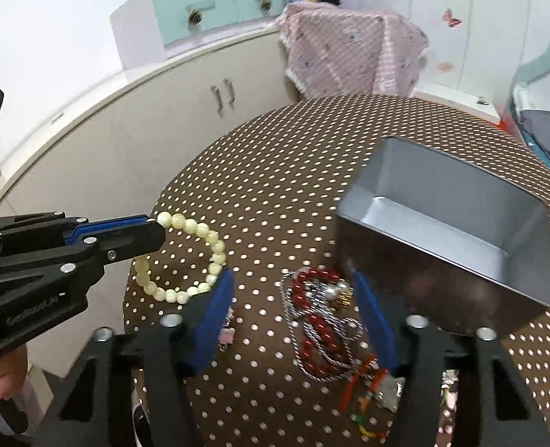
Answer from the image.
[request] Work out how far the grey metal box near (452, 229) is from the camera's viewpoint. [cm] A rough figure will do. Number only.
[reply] 18
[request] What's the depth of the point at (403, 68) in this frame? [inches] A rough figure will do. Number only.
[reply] 38
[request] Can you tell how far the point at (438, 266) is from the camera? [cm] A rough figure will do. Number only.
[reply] 10
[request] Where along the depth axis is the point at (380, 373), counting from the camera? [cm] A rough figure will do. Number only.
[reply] 12
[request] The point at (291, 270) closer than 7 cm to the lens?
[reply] no
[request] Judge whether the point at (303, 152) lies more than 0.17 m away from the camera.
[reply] yes
